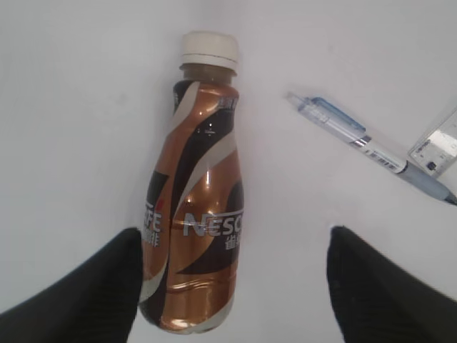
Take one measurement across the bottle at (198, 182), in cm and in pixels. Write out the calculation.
Physical size ≈ 5.1 cm
Opposite edges: (151, 178), (242, 187)
Size in the image = √((242 - 151)² + (187 - 178)²) = 91 px
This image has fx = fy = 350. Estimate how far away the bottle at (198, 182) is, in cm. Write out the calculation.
Distance from the camera = focal length × physical size / size in the image = 350 × 5.1 / 91 = 19.6 cm
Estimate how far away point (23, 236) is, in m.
0.230
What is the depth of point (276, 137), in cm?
23.8
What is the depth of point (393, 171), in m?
0.245
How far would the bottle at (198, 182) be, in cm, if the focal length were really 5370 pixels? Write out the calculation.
Distance from the camera = focal length × physical size / size in the image = 5370 × 5.1 / 91 = 301.0 cm
